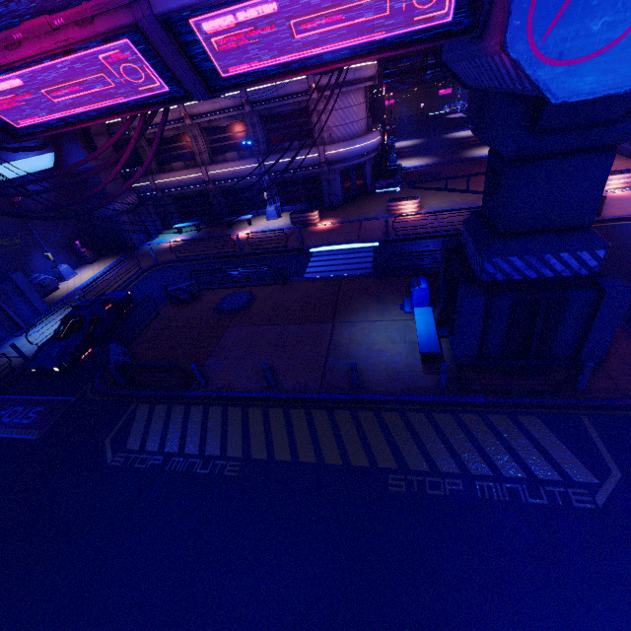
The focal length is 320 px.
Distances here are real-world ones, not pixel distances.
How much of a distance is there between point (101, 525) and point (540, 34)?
1320 centimetres

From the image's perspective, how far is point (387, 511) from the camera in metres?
7.46

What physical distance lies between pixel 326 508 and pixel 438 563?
2.60 m

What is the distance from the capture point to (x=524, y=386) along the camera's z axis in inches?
366

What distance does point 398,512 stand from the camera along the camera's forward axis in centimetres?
740

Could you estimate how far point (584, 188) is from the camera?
24.7 ft

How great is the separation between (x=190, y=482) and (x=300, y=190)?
23.4 meters

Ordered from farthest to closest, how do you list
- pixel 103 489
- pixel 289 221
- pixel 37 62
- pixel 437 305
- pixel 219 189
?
pixel 219 189 → pixel 289 221 → pixel 437 305 → pixel 103 489 → pixel 37 62

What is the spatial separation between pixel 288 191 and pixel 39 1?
2304 cm

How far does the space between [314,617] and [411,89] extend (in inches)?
3298

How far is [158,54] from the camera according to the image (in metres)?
5.23

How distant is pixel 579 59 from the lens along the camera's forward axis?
13.1 feet

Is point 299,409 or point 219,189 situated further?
point 219,189

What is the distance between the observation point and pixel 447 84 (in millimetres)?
65188

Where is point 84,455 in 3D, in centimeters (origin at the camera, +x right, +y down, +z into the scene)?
(-760, 458, 1037)

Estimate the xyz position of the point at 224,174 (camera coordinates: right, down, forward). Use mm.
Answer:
(-7362, -11421, 25469)

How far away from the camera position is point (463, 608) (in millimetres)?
5914

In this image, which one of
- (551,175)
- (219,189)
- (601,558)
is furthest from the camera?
(219,189)

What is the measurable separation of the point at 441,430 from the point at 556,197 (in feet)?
21.9

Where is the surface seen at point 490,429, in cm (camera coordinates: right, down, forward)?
(479, 312, 863)

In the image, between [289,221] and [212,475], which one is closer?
[212,475]

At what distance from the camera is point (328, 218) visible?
956 inches

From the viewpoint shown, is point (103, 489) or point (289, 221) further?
point (289, 221)
